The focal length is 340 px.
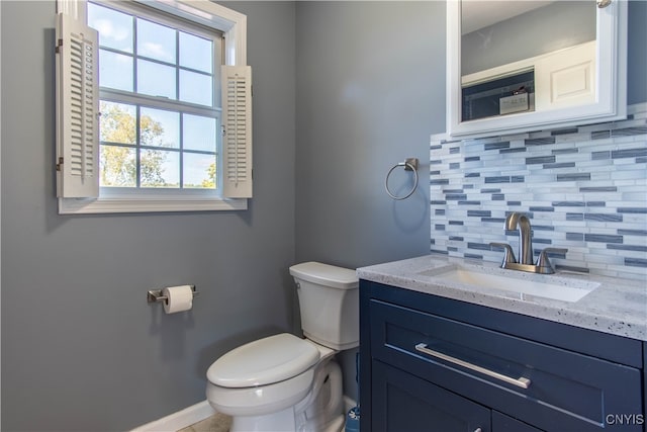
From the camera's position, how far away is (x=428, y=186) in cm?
145

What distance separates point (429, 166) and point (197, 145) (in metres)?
1.22

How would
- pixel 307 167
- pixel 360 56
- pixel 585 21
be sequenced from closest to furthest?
1. pixel 585 21
2. pixel 360 56
3. pixel 307 167

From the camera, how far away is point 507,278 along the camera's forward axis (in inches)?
43.1

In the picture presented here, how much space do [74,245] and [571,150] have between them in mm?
1900

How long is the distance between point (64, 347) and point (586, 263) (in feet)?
6.50

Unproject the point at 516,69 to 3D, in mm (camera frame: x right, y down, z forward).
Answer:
(654, -498, 1146)

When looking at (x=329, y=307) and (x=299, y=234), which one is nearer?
(x=329, y=307)

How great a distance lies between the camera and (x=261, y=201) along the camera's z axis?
201cm

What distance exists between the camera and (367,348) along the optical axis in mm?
1102

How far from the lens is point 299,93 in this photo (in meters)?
2.12

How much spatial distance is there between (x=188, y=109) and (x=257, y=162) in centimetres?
45

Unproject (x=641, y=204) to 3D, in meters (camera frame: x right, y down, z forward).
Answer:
(0.91, -0.03, 0.96)

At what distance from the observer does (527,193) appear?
118 cm

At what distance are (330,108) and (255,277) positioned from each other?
107 cm

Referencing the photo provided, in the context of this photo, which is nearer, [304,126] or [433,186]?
[433,186]

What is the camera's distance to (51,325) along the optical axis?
4.50ft

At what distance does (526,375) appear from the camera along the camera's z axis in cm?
75

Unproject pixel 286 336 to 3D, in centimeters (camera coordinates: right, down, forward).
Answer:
(-19, 61, 172)

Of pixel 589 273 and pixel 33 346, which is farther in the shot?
pixel 33 346

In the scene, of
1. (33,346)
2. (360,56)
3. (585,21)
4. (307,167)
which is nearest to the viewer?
(585,21)

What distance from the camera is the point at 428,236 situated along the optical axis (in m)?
1.45

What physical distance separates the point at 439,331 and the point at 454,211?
611mm
